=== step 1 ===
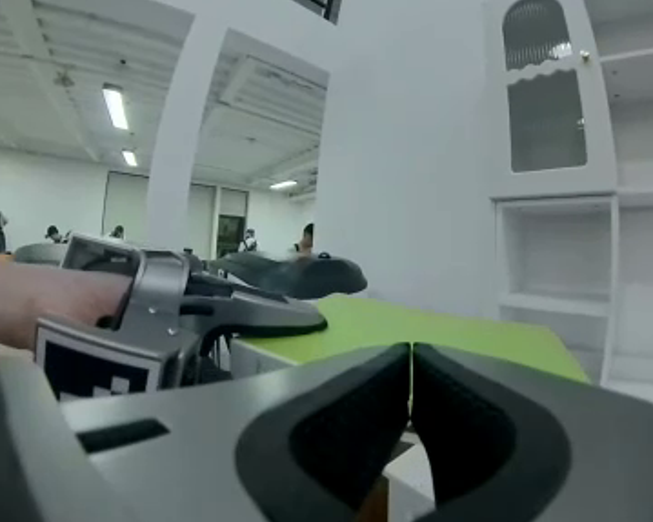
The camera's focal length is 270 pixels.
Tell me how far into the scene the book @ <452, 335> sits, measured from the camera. 22.4 centimeters
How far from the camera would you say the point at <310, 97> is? 266.9 centimeters
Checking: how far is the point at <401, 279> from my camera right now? 121.0 centimeters
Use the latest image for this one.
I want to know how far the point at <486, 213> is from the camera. 83.8 centimeters
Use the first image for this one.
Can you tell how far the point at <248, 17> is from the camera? 147.0 centimeters
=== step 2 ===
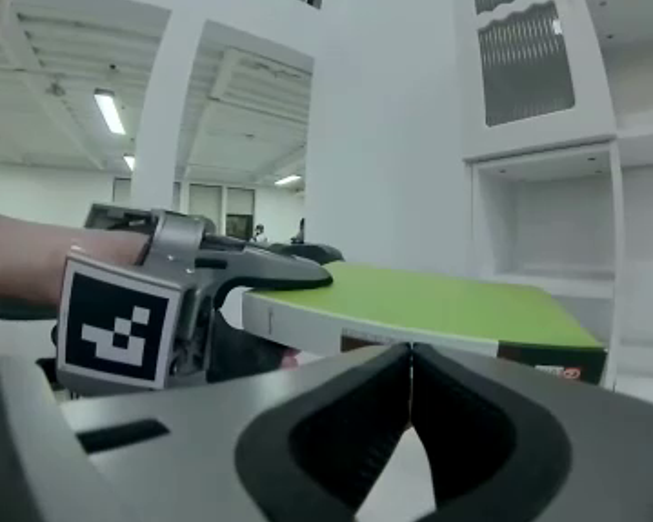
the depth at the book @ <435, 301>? 20.3 centimeters
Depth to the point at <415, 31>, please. 87.4 centimeters
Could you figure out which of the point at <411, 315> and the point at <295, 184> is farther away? the point at <295, 184>
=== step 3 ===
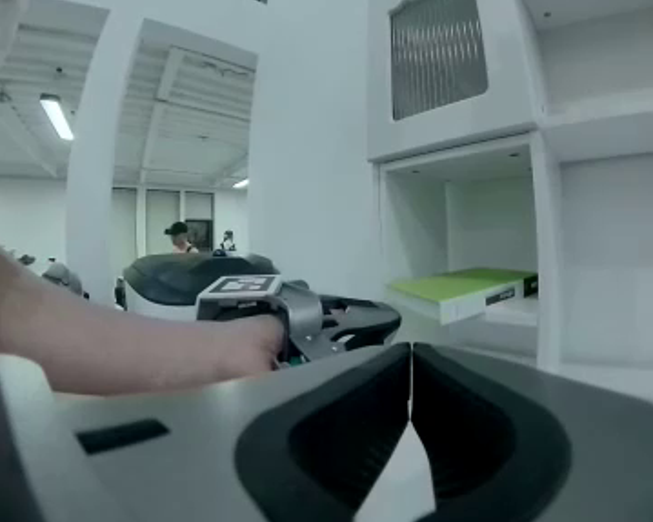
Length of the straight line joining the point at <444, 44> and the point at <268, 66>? 159.4 centimeters
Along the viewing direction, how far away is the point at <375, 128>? 45.1 centimeters
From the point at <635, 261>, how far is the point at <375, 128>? 55.4 centimeters
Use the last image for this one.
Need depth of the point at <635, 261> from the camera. 29.7 centimeters
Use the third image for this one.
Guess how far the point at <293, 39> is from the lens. 125.3 centimeters
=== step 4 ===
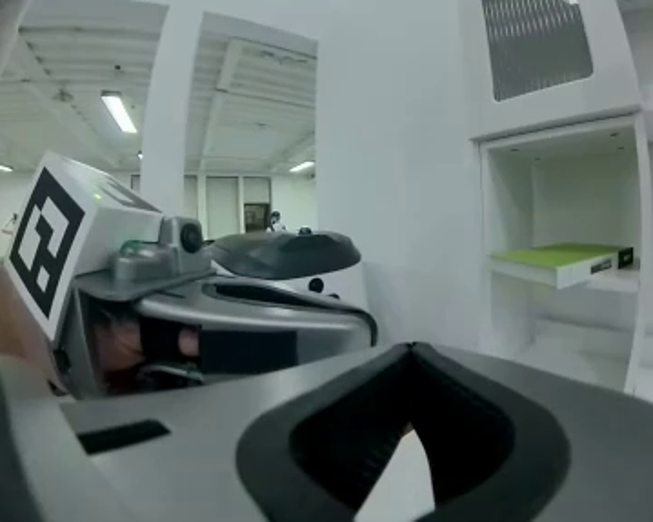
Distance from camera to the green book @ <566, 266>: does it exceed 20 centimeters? yes
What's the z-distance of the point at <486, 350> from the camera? 48.8 centimeters
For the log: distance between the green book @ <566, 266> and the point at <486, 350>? 26.8 centimeters
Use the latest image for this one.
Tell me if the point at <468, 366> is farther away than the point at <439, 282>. no
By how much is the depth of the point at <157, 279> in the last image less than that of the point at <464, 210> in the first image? 78.1 centimeters
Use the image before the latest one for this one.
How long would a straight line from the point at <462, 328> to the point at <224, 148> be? 457.2 centimeters
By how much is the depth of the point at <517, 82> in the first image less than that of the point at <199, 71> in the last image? 193.5 centimeters
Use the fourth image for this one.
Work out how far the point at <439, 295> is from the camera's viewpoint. 91.1 centimeters
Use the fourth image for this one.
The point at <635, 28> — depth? 19.8 centimeters
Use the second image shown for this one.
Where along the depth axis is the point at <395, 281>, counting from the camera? 25.9 centimeters
